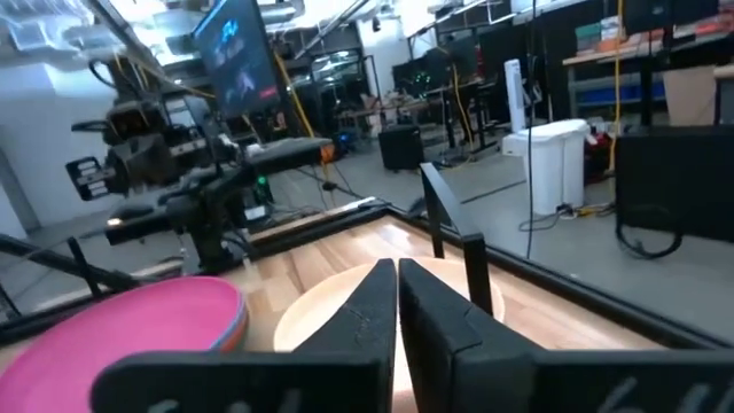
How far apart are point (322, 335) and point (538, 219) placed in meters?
2.697

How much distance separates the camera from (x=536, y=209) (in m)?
2.555

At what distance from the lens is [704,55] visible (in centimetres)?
207.1

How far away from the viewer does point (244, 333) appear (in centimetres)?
35.0

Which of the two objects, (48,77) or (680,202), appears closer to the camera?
(680,202)

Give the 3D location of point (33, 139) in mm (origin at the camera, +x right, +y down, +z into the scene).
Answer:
(-3966, -828, 4406)

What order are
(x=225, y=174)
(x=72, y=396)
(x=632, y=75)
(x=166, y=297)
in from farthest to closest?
(x=632, y=75), (x=225, y=174), (x=166, y=297), (x=72, y=396)

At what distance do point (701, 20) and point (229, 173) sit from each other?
2.672 m

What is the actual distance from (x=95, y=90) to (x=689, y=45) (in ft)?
18.947

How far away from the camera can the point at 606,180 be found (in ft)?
9.049

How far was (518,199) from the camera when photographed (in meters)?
2.817

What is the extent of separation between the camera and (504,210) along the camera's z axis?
2673 mm

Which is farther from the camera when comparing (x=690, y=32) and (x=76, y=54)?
(x=76, y=54)

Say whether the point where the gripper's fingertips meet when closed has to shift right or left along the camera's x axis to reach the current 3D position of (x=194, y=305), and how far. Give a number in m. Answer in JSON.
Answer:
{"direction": "left", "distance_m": 0.205}

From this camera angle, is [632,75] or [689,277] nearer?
[689,277]

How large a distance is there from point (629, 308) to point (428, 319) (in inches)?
14.68

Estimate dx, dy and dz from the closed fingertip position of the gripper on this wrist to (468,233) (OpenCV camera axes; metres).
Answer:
(0.043, -0.006, 0.082)

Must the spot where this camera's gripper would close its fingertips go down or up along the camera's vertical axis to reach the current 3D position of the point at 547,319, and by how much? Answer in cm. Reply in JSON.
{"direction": "down", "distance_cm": 9.6}

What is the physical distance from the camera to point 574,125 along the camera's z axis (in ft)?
8.092

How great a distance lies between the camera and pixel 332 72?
16.979ft

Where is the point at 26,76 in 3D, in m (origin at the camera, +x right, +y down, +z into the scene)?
(-3.956, -1.549, 4.312)

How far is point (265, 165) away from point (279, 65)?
0.300 m

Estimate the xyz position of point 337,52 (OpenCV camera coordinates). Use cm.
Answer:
(-36.8, -217.3, 514.4)

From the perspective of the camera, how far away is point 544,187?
243.4cm

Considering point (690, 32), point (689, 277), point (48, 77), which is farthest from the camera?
point (48, 77)

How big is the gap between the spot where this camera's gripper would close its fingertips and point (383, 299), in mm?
33

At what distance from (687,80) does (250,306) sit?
3.016 metres
